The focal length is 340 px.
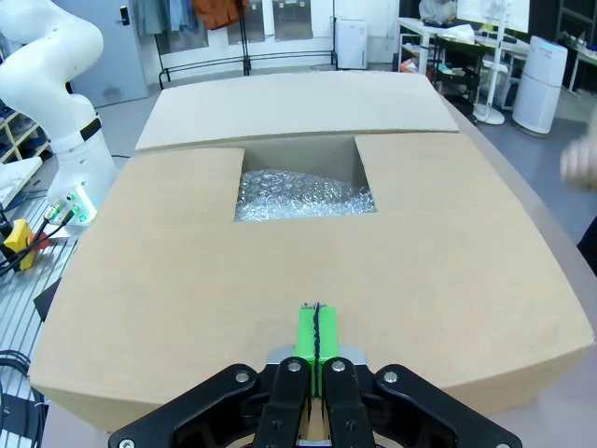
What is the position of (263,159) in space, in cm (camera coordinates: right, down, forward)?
(-3.5, -7.4, 33.2)

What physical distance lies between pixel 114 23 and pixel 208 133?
3.712 m

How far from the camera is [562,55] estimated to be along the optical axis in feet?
5.970

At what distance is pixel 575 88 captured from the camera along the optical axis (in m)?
3.420

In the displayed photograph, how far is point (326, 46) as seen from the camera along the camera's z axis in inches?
140.62

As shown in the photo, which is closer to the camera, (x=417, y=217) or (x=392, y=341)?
(x=392, y=341)

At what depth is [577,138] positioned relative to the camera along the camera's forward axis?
7.988 ft

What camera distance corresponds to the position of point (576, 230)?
5.135ft

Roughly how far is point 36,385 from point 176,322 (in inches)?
4.00

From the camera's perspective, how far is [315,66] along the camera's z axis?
363.3 centimetres

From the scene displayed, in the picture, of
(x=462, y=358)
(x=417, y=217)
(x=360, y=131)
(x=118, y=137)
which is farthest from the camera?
(x=118, y=137)

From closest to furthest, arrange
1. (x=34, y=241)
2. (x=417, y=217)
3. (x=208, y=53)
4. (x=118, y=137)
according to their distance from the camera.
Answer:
1. (x=417, y=217)
2. (x=34, y=241)
3. (x=118, y=137)
4. (x=208, y=53)

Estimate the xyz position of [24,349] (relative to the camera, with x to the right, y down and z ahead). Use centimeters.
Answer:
(-46.4, 19.7, 41.1)

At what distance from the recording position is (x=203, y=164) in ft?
0.973

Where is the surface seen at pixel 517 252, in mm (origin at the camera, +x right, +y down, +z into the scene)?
(137, 12, 182)

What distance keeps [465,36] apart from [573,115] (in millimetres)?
2052

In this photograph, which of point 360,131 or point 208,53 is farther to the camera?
point 208,53

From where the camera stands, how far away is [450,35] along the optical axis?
216.9 cm

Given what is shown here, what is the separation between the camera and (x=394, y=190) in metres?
0.254

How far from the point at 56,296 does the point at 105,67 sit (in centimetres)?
399.9

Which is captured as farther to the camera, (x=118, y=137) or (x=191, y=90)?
(x=118, y=137)

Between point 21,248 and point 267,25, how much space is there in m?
3.734

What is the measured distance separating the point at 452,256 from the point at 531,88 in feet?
9.743
